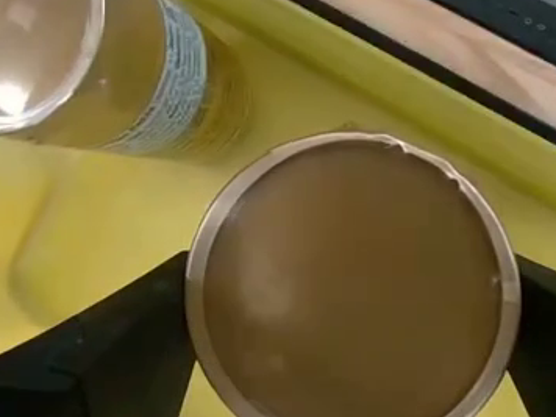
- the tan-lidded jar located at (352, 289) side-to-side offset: Left 0.2cm.
